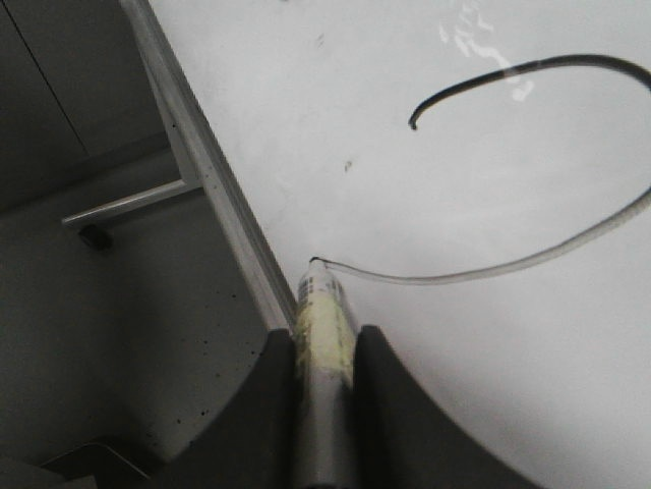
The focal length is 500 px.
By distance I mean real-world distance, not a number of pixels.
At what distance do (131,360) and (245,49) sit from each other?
0.974 metres

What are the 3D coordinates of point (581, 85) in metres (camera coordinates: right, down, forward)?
(0.074, -0.044, 0.148)

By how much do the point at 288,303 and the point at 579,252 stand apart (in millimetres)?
112

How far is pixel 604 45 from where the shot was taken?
14.6cm

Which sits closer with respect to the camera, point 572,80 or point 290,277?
point 572,80

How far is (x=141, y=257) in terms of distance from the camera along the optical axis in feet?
3.812

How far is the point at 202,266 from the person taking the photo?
1148mm

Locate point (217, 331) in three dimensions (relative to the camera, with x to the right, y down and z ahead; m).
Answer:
(-0.242, 0.210, 1.075)

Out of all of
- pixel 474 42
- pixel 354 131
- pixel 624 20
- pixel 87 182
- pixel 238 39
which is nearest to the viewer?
pixel 624 20

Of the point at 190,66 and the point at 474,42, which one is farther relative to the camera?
the point at 190,66

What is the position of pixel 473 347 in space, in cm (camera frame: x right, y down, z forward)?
(4.6, 3.6, 15.9)

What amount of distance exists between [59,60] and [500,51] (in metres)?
0.958

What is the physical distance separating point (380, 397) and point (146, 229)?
119.0cm

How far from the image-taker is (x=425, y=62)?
0.578 feet

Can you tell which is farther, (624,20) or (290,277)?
(290,277)

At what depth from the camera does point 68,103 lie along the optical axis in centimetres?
101.0

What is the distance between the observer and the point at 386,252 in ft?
0.590

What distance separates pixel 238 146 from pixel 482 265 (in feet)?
0.415

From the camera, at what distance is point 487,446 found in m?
0.155

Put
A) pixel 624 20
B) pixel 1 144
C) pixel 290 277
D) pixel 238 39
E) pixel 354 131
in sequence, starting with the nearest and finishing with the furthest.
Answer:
pixel 624 20 → pixel 354 131 → pixel 290 277 → pixel 238 39 → pixel 1 144

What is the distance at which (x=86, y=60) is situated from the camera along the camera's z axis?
0.933m

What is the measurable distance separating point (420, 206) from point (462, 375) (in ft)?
0.187

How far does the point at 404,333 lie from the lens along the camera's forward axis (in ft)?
0.571
